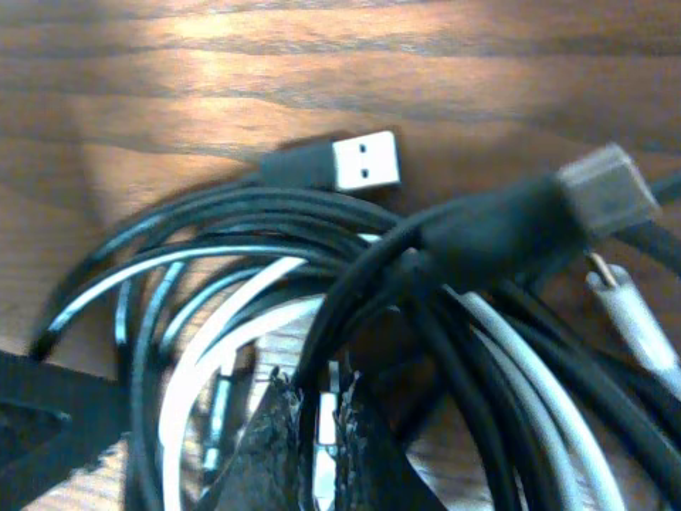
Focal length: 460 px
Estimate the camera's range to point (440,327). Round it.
9cm
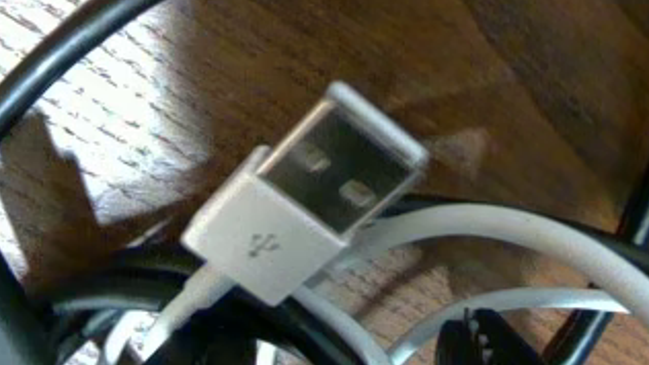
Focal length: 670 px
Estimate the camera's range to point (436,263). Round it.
10cm
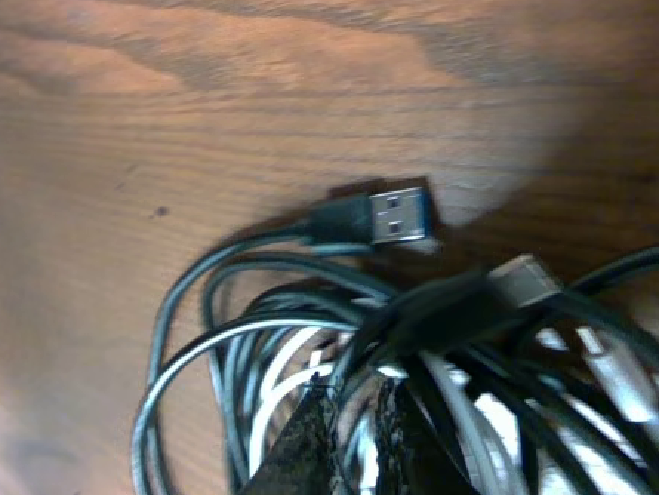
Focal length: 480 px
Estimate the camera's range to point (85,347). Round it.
23cm
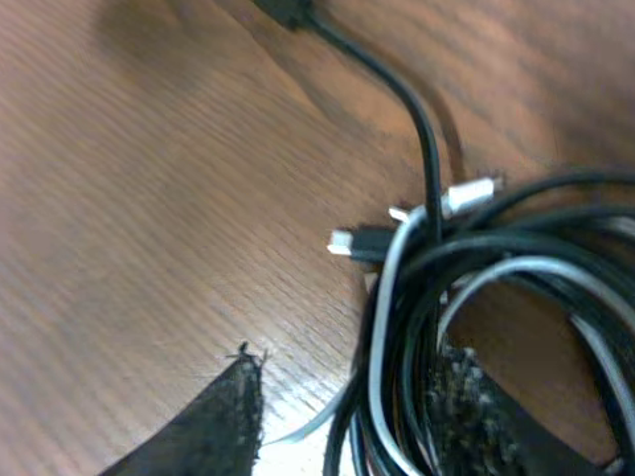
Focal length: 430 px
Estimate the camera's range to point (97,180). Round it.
19cm
